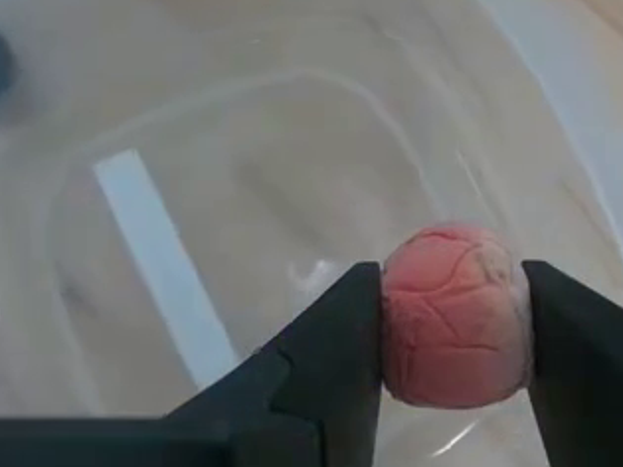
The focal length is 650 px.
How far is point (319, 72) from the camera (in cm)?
20.0
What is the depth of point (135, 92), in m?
0.187
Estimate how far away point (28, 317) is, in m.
0.163
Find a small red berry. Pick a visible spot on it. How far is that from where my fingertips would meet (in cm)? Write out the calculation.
Where the fingertips would meet: at (453, 286), depth ≈ 10.9 cm
Small red berry: at (451, 317), depth ≈ 9.2 cm
Forward = object depth - fingertip depth = 9.2 - 10.9 = -1.7 cm
Right of the fingertips ≈ -0.2 cm
Down from the fingertips ≈ 0.2 cm
Total distance = sqrt(forward^2 + right^2 + down^2) = sqrt((-1.7)^2 + (-0.2)^2 + 0.2^2) = 1.7 cm
